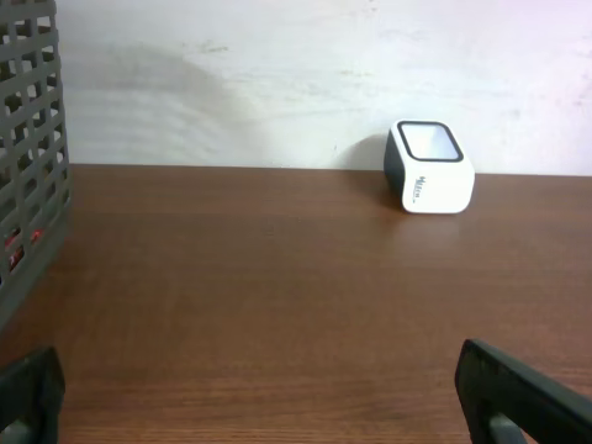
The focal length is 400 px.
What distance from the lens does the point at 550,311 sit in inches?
15.36

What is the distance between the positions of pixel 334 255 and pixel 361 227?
0.248 feet

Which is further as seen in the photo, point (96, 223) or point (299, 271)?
point (96, 223)

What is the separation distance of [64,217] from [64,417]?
226mm

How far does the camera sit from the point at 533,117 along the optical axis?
0.636 metres

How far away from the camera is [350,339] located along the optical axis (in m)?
0.336

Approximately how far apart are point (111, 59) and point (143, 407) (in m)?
0.473

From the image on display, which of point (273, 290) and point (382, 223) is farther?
point (382, 223)

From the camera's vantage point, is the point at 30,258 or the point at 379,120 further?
the point at 379,120

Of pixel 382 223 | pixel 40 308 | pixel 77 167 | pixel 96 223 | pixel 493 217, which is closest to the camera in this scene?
pixel 40 308

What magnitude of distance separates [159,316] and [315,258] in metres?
0.173

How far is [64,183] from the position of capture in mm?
391

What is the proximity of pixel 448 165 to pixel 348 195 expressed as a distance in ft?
0.435

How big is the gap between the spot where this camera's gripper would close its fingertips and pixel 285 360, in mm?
227

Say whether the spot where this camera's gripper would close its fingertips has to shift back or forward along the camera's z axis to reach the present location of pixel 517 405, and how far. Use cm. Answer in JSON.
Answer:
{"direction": "back", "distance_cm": 1.8}

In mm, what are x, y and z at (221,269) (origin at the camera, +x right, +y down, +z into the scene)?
(-76, 48, 400)

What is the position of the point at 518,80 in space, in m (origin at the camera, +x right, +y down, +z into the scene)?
(0.321, -0.205, 0.605)

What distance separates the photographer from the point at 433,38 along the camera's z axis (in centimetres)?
56.4

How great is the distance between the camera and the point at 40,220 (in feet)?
1.139

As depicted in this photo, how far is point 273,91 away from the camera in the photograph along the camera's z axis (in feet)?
1.903

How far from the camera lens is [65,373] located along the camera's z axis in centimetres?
27.8

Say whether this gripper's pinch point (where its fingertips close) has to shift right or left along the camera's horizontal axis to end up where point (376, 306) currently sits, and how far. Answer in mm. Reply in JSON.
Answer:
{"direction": "right", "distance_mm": 82}

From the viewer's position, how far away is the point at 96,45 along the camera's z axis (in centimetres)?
52.6

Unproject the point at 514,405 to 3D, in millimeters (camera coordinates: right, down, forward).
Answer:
(41, 34, 77)

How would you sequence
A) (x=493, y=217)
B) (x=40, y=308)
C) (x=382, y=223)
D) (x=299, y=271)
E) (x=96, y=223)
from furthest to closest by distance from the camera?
(x=493, y=217)
(x=382, y=223)
(x=96, y=223)
(x=299, y=271)
(x=40, y=308)

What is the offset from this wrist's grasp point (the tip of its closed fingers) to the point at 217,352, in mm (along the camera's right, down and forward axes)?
(-53, 68, 215)

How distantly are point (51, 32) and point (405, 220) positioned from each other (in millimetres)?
432
